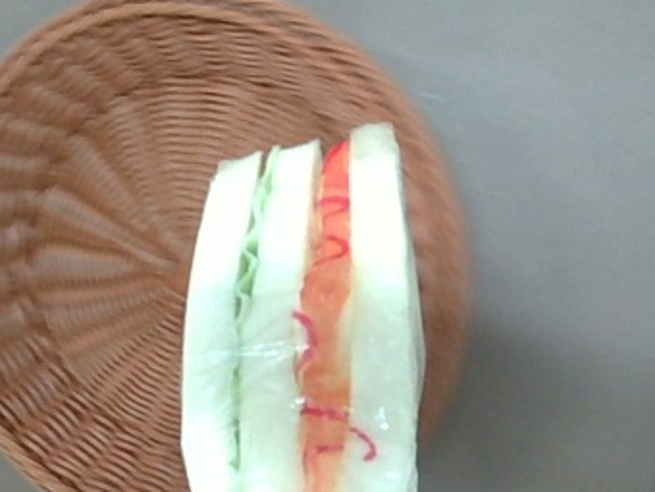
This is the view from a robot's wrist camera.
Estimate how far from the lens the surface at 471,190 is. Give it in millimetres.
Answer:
409 millimetres, roughly.
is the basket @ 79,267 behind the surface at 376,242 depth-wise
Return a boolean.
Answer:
True
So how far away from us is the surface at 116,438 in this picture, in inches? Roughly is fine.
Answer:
I'd estimate 17 inches.
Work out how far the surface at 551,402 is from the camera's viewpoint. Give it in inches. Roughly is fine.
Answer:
Somewhere near 16 inches.
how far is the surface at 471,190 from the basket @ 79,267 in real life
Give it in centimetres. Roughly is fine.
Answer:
Just about 23 centimetres.
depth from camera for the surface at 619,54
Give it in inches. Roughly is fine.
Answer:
Its depth is about 15 inches.
